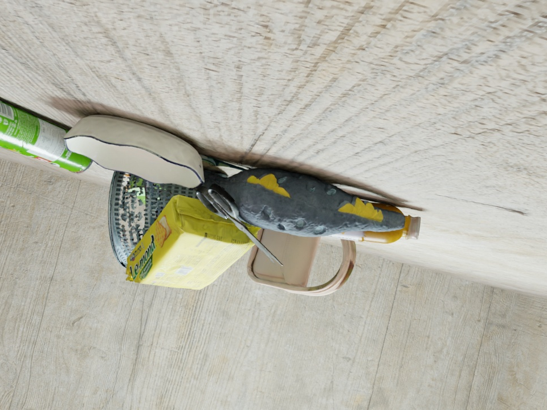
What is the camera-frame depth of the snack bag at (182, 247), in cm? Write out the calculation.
Edge pixels: (195, 198), (132, 282)
Real size across the view ~ 17.8 cm
Size in the image = sqrt((195 - 132)**2 + (282 - 198)**2) = 105 px
Focal length ~ 520 px
Depth = focal length * real size / size in the image = 520 * 17.8 / 105 = 88.2 cm
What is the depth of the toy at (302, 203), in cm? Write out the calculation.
Edge pixels: (202, 183), (404, 227)
Real size across the view ~ 31.0 cm
Size in the image = sqrt((404 - 202)**2 + (227 - 183)**2) = 207 px
Depth = focal length * real size / size in the image = 520 * 31.0 / 207 = 77.9 cm
